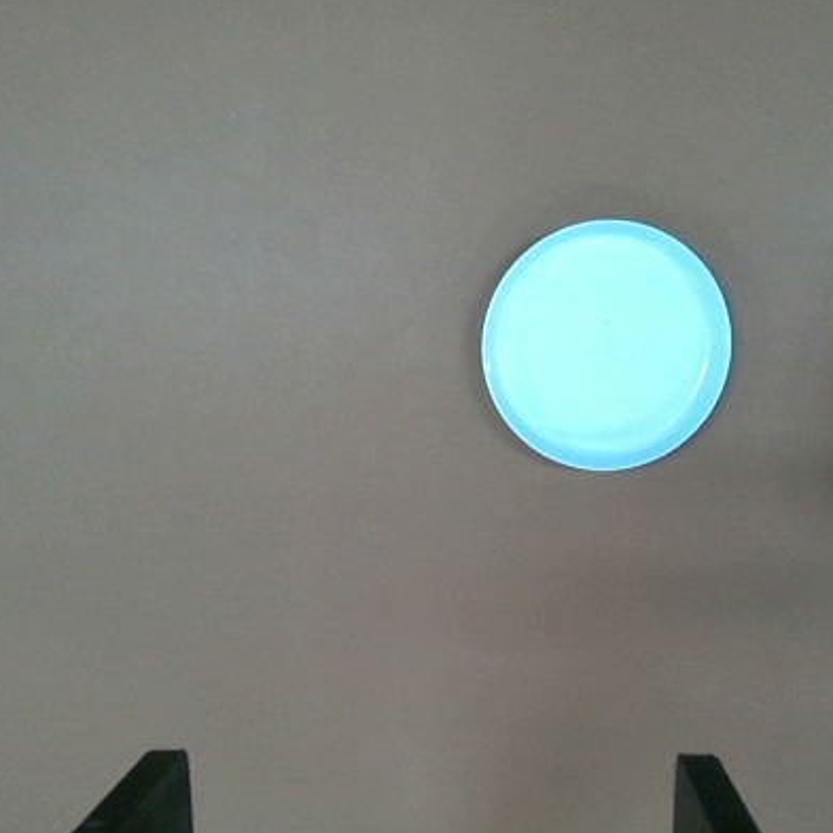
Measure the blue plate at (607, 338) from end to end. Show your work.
Real size ≈ 18.5 cm
Endpoints: (606, 221), (606, 469)
Apparent size = 469 − 221 = 248 px
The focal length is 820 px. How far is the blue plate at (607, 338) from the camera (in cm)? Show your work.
Depth = focal length × real size / apparent size = 820 × 18.5 / 248 = 61.2 cm
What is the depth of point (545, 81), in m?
0.600
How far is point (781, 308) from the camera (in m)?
0.622
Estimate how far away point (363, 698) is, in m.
0.691
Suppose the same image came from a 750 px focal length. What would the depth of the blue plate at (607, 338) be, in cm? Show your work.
Depth = focal length × real size / apparent size = 750 × 18.5 / 248 = 55.9 cm
